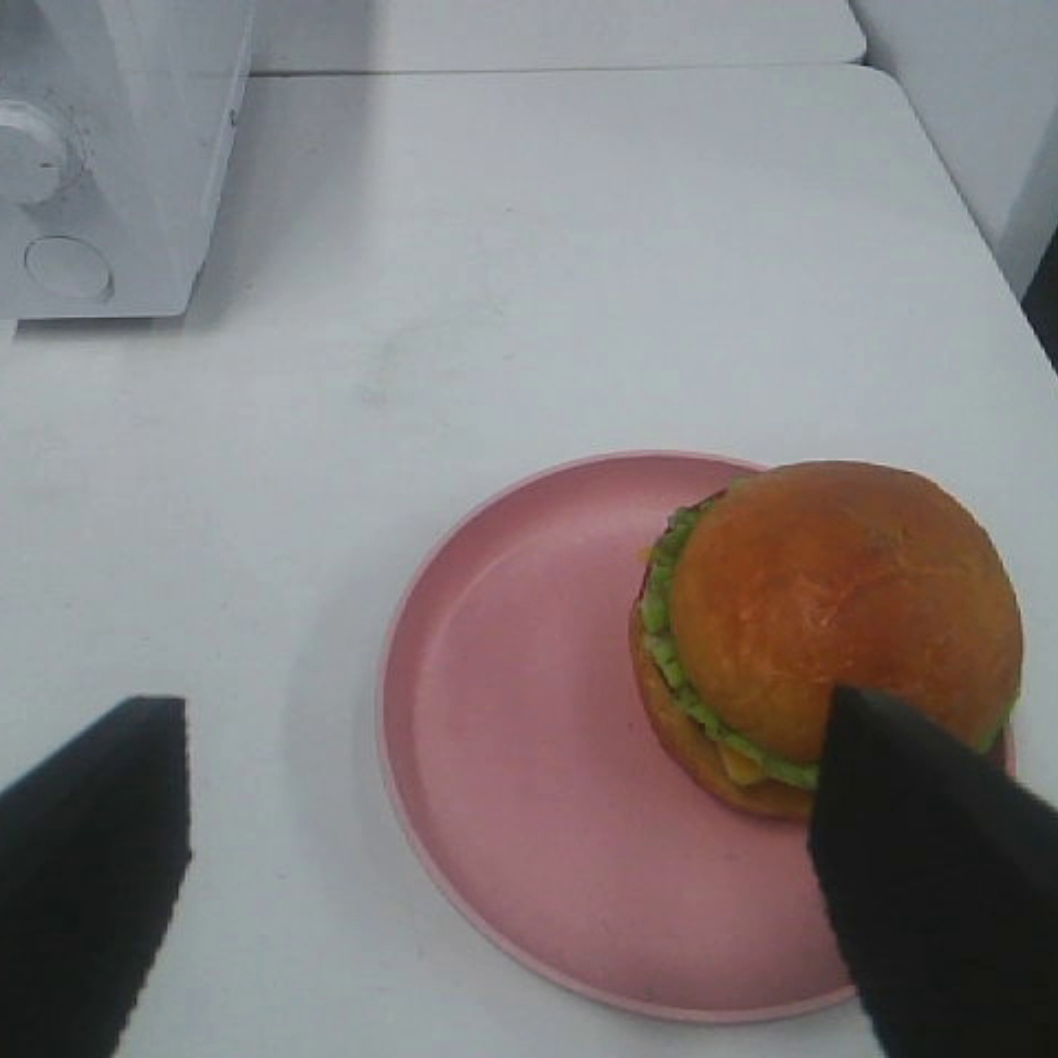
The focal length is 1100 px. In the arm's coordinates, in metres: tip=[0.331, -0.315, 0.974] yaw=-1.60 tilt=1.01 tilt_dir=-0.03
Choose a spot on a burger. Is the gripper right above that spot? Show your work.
Burger: pixel (829, 622)
Where the gripper would land: below the picture
Gap right in the picture ~ 0.096 m
Gap up in the picture ~ 0.106 m
Picture right, in the arm's axes = (cos(yaw), sin(yaw)) = (cos(-1.60), sin(-1.60)) = (-0.029, -1.000)
Picture up, in the arm's axes = (-sin(yaw), cos(yaw)) = (1.000, -0.029)
Move = gap right * picture right + gap up * picture up = 0.096 * (-0.029, -1.000) + 0.106 * (1.000, -0.029) = (0.103, -0.099) m
Target = tip + move = (0.331, -0.315) + (0.103, -0.099) = (0.434, -0.414) m
Distance to move = sqrt(0.103**2 + (-0.099)**2) = 0.143 m
Lined up (within 0.02 m)? 0.143 >= 0.02, so no
